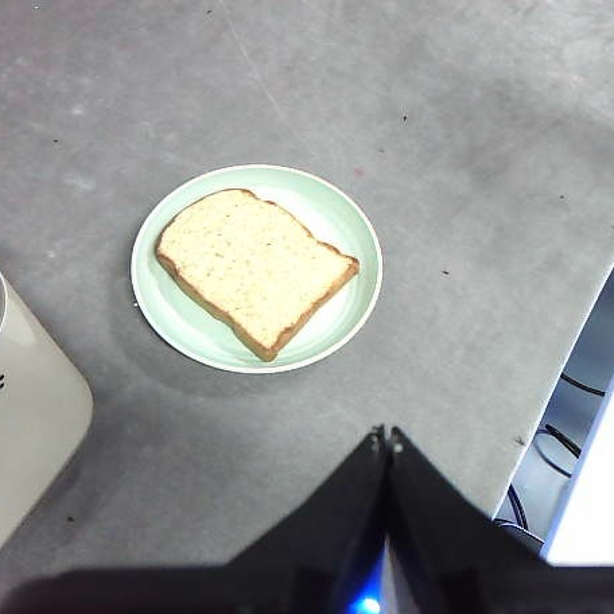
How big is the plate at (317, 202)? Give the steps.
True size ≈ 20.0 cm
Edges: (131, 268), (381, 268)
Size in pixels = 381 − 131 = 250 px
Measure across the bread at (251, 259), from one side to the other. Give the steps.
True size ≈ 11.1 cm
Edges: (207, 310), (291, 215)
Size in pixels = √((291 − 207)² + (310 − 215)²) = 127 px
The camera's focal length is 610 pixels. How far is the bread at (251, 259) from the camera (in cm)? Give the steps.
Distance = focal length × true size / size in pixels = 610 × 11.1 / 127 = 53.3 cm
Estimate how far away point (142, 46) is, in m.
0.619
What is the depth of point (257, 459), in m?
0.451
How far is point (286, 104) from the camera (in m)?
0.610
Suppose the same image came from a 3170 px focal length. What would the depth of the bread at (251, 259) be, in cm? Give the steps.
Distance = focal length × true size / size in pixels = 3170 × 11.1 / 127 = 277.1 cm
